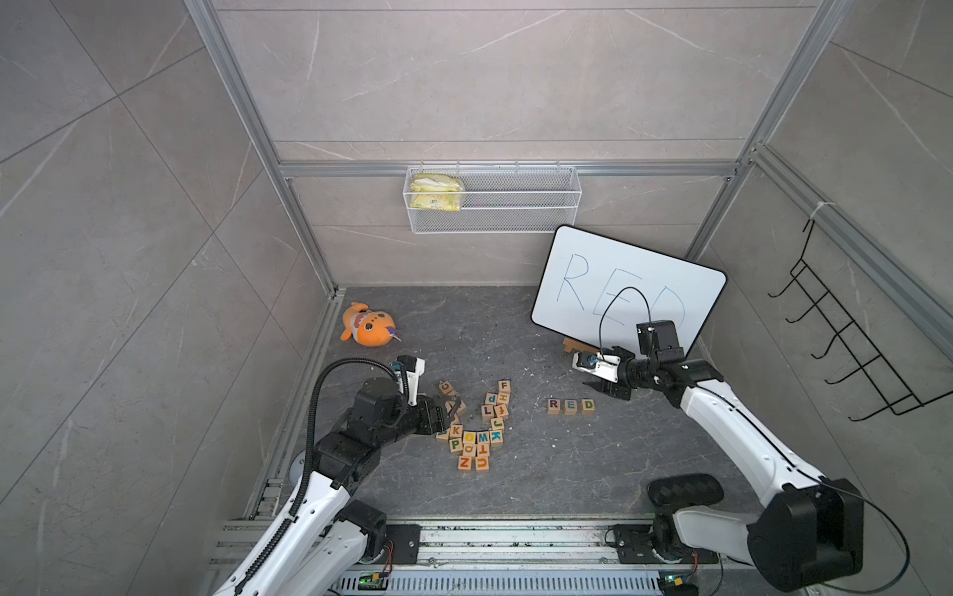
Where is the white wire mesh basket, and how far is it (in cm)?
(433, 207), 88.1 cm
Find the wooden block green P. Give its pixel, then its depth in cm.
(456, 445), 86.2 cm
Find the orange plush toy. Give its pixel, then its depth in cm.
(366, 326), 101.4 cm
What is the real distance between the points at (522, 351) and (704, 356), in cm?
56.7
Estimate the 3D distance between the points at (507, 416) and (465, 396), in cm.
12.8
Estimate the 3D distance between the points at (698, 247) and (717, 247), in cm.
5.2
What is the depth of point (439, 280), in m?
1.273
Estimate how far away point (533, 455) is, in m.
0.874
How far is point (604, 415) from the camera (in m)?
0.939
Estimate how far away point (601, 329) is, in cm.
70.4
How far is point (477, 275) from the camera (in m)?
1.248
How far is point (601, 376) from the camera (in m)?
0.721
